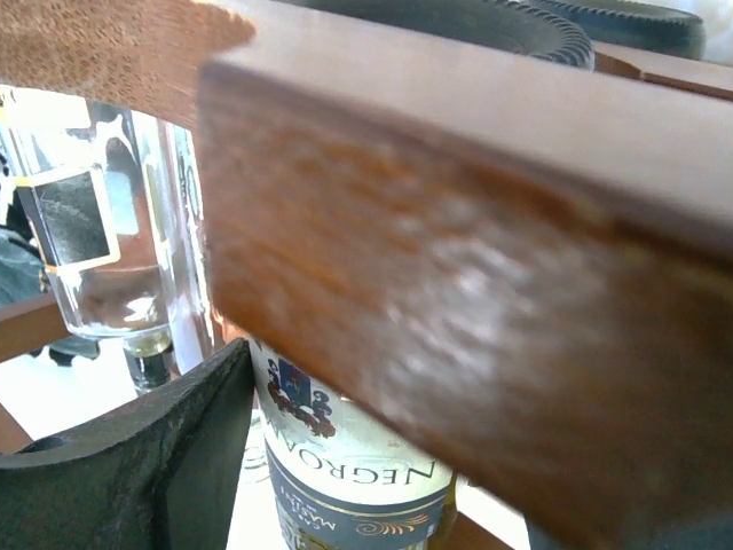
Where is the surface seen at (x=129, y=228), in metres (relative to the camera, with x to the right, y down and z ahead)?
(-0.119, -0.023, 0.257)

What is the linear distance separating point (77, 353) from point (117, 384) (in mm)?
82

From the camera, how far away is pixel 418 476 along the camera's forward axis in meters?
0.120

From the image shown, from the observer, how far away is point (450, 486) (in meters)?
0.128

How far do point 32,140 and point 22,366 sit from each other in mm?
874

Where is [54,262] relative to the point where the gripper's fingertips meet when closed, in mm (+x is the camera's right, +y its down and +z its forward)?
(-157, -27, 101)

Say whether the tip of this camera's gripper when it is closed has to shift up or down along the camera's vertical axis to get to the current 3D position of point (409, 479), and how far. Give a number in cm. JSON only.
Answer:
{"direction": "down", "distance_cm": 2.8}

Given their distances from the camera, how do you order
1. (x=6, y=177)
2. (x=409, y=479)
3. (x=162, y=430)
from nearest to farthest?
(x=162, y=430)
(x=409, y=479)
(x=6, y=177)

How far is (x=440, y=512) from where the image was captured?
13.2cm

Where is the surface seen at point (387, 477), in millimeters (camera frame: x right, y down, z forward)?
(5, 48, 118)

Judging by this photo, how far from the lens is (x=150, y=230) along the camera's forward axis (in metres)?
0.265

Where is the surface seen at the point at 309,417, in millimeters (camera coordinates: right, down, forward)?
(-12, 32, 110)

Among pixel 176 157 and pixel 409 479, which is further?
pixel 176 157

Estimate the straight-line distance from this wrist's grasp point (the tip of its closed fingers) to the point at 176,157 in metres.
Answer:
0.160

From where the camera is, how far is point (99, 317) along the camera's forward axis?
27.6cm

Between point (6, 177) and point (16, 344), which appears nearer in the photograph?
point (16, 344)

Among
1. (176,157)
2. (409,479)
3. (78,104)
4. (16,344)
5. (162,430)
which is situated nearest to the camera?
(162,430)

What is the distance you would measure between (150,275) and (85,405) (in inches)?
32.16

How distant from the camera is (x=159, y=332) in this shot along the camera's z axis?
30.1 centimetres

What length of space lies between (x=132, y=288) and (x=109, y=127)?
9.1 cm

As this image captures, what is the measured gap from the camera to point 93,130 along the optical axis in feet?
0.721

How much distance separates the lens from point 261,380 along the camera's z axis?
0.394 feet

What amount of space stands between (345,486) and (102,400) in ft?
2.978

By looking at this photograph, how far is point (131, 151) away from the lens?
0.769 ft

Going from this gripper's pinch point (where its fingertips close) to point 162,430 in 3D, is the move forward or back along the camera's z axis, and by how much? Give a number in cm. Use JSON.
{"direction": "back", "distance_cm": 7.1}

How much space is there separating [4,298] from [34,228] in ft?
2.024

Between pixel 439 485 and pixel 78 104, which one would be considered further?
pixel 78 104
